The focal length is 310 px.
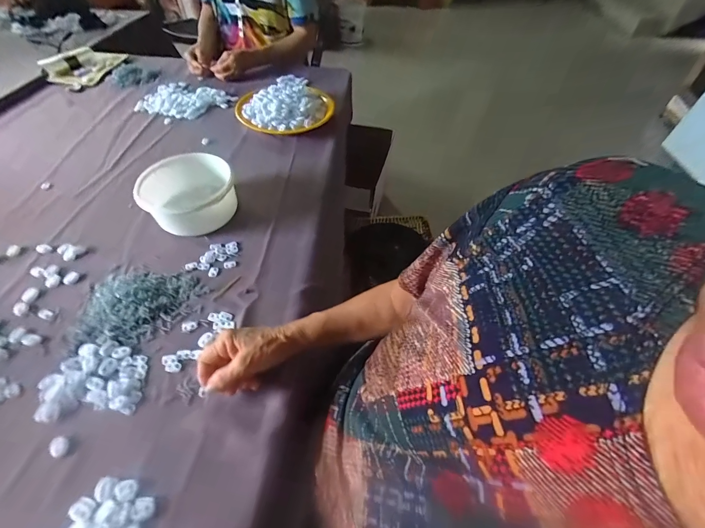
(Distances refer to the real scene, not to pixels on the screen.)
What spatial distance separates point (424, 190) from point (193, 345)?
41.04 inches

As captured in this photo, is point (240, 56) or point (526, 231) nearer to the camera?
point (526, 231)

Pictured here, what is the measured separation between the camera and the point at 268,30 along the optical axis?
0.949m

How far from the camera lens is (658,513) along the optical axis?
0.410ft

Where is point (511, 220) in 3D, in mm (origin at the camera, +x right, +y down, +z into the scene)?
(107, -30, 213)

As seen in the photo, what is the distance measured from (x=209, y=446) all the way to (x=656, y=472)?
393 millimetres

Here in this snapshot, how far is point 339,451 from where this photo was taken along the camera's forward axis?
32.8 centimetres

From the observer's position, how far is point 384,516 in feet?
0.823

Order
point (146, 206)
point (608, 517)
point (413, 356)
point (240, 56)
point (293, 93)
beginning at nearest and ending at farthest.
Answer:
point (608, 517) < point (413, 356) < point (146, 206) < point (293, 93) < point (240, 56)

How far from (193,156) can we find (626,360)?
25.92 inches

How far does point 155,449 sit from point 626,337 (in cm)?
45.4

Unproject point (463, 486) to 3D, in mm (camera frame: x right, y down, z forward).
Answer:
(68, 137, 194)

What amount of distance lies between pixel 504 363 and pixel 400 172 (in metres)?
1.037

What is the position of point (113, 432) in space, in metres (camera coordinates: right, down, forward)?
(-0.285, 0.201, 0.376)

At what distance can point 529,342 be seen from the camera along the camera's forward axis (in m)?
0.178

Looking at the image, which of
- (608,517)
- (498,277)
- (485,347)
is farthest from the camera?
(498,277)

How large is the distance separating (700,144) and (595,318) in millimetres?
1613

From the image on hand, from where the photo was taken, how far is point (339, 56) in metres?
2.204

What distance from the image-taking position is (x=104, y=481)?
0.342m

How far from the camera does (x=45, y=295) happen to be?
18.89 inches

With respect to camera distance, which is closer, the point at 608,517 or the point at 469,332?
the point at 608,517

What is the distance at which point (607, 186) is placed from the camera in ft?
0.571

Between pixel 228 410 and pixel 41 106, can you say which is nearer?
pixel 228 410
